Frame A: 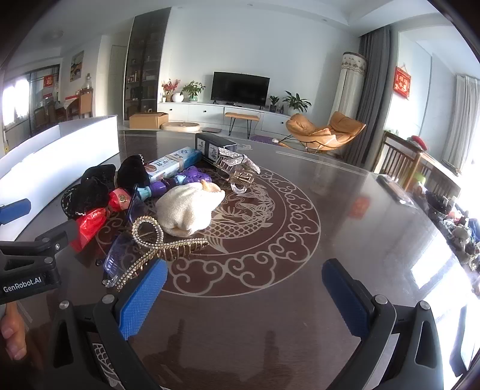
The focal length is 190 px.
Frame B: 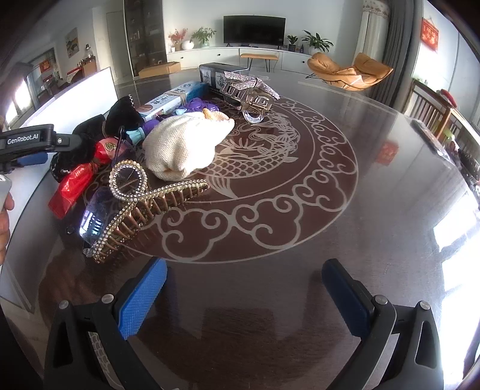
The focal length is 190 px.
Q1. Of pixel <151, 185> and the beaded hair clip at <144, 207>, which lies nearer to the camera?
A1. the beaded hair clip at <144, 207>

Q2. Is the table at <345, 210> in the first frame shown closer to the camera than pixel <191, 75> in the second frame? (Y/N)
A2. Y

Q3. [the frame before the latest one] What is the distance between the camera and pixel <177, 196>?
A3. approximately 7.2 in

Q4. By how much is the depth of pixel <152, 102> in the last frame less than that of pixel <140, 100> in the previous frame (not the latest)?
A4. 90.6 in

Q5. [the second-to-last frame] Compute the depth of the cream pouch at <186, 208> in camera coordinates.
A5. approximately 7.1 in

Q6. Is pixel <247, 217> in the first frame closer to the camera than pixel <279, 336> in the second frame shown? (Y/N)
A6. N

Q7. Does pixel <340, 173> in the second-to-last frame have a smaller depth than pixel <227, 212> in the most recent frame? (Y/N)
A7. N

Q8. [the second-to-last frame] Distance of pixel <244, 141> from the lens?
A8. approximately 21.4 in

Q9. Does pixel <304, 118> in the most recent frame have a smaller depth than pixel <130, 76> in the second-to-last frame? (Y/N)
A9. Y

